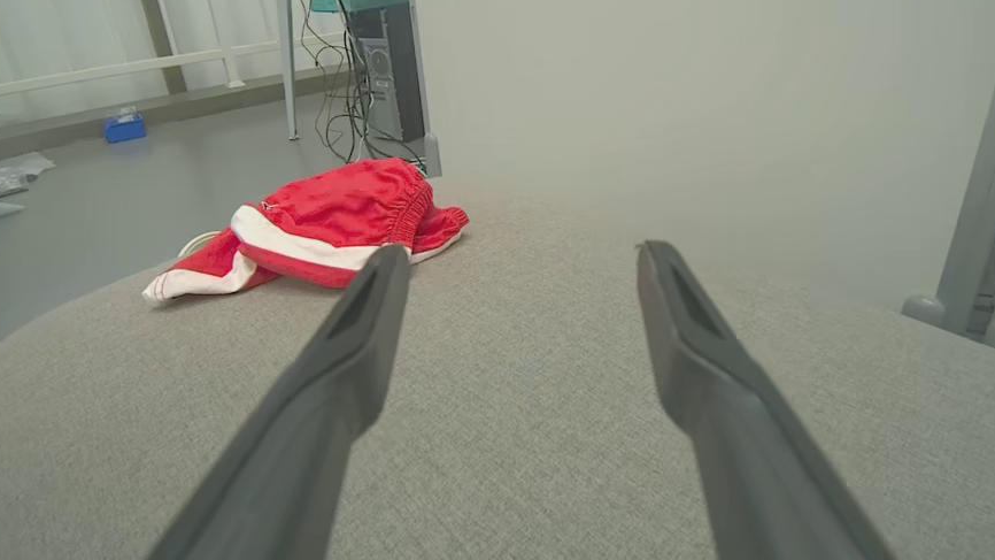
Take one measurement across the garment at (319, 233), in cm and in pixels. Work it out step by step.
True size ≈ 21.8 cm
Endpoints: (144, 290), (432, 197)
Size in pixels = √((432 - 144)² + (290 - 197)²) = 303 px
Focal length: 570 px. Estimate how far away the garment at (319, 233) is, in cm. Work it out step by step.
Depth = focal length · true size / size in pixels = 570 · 21.8 / 303 = 41.0 cm
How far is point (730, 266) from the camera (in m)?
0.425
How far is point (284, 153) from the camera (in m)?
1.968
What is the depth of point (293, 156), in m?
1.938
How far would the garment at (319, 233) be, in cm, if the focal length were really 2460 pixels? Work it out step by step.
Depth = focal length · true size / size in pixels = 2460 · 21.8 / 303 = 177.0 cm
